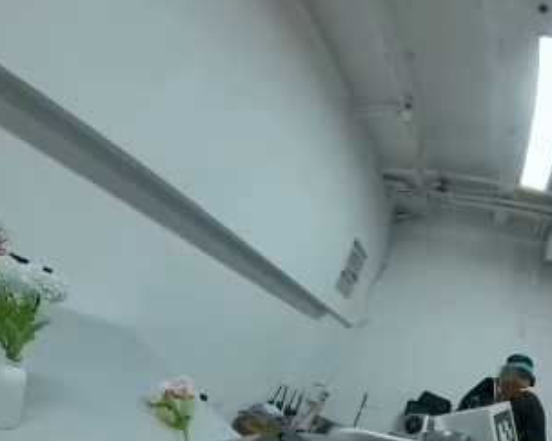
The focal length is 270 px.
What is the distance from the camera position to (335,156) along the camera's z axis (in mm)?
2218

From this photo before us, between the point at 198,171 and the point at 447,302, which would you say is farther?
the point at 447,302

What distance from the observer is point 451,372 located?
209.2 cm

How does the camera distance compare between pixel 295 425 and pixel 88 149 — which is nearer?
pixel 88 149

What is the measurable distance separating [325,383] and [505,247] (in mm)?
2576

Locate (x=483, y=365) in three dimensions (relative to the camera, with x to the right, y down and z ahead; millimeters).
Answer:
(2032, 1253, 1976)

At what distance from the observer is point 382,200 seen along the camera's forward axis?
3.033m

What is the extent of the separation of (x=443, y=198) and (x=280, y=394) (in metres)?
2.675

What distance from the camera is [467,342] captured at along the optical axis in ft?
7.202

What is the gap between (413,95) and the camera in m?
2.102

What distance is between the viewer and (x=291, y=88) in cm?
176.5

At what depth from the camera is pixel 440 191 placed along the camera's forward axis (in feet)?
7.870

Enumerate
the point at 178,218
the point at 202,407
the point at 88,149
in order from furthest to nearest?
the point at 178,218
the point at 88,149
the point at 202,407

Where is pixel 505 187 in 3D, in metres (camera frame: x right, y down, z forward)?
(2.189, -0.455, 2.275)

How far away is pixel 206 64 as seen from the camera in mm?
1310

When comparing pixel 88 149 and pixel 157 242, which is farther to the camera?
pixel 157 242

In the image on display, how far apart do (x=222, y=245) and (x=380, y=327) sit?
6.924 ft

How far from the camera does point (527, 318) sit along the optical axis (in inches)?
79.43

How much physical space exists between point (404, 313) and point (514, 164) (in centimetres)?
185.0

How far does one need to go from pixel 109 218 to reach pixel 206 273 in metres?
0.634

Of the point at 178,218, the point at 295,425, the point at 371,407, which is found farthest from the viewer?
the point at 371,407

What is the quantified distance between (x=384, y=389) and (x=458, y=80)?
9.303ft

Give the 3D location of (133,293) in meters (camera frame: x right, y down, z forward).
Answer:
(-0.719, 0.331, 1.247)
